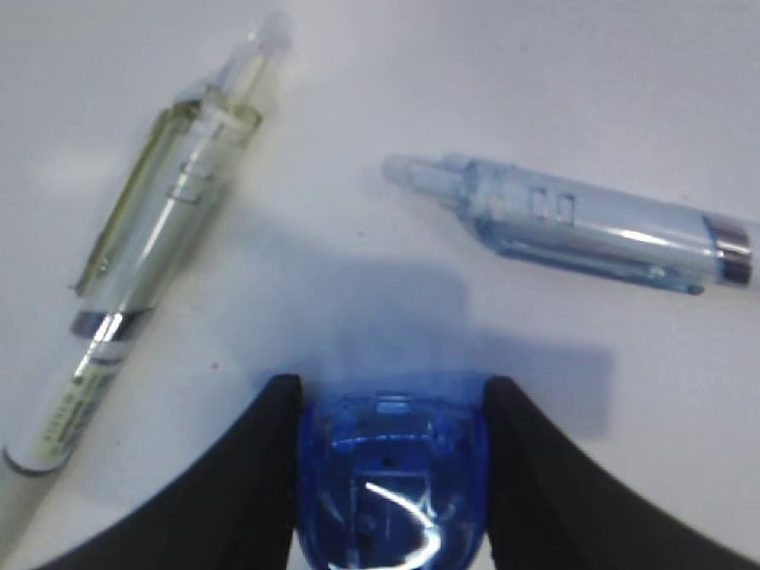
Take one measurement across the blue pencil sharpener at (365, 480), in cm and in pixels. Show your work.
Actual span ≈ 3.3 cm
Endpoints: (297, 480), (486, 480)
Apparent span = 486 − 297 = 189 px
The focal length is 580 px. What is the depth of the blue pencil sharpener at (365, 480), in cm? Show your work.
Distance from the camera = focal length × actual span / apparent span = 580 × 3.3 / 189 = 10.1 cm
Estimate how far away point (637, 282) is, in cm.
10.8
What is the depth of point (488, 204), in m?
0.101
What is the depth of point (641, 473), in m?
0.124
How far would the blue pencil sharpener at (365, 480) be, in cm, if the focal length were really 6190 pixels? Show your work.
Distance from the camera = focal length × actual span / apparent span = 6190 × 3.3 / 189 = 108.1 cm
